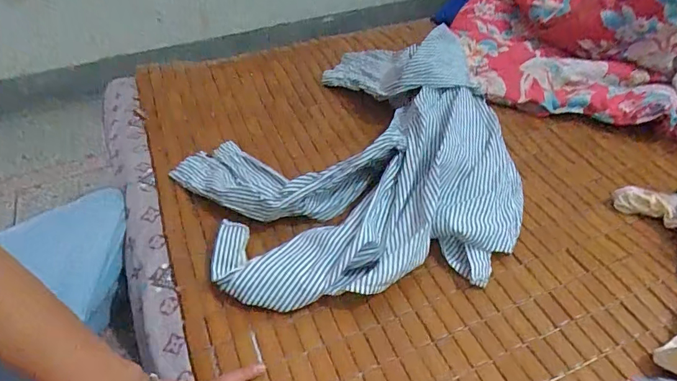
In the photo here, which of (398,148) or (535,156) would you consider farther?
(535,156)

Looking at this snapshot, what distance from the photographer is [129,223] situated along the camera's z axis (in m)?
0.58

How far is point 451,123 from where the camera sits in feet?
2.04

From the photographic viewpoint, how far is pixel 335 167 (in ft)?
1.90

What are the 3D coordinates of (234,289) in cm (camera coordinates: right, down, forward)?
(-11.5, 11.0, 49.5)

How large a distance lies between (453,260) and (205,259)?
0.30 meters

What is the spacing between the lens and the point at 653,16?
0.74 metres

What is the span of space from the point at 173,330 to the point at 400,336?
0.801ft

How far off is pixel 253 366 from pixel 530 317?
30.7cm

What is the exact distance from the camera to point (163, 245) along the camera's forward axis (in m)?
0.55

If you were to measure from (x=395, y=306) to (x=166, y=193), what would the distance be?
344mm

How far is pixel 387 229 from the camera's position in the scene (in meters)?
0.54

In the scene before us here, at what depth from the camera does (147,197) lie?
0.60 metres

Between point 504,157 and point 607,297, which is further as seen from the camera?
point 504,157

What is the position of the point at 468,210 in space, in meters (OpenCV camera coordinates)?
(0.162, 0.025, 0.555)

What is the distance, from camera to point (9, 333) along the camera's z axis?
329 mm

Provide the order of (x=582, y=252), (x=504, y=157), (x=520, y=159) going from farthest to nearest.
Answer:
(x=520, y=159) → (x=504, y=157) → (x=582, y=252)

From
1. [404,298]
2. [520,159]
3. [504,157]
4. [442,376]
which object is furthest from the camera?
[520,159]

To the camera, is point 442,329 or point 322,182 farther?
point 322,182

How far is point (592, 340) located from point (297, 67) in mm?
750

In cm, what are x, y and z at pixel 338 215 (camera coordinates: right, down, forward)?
(0.0, 3.4, 61.1)

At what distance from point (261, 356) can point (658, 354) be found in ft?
1.31

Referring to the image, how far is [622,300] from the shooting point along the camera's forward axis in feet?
1.68
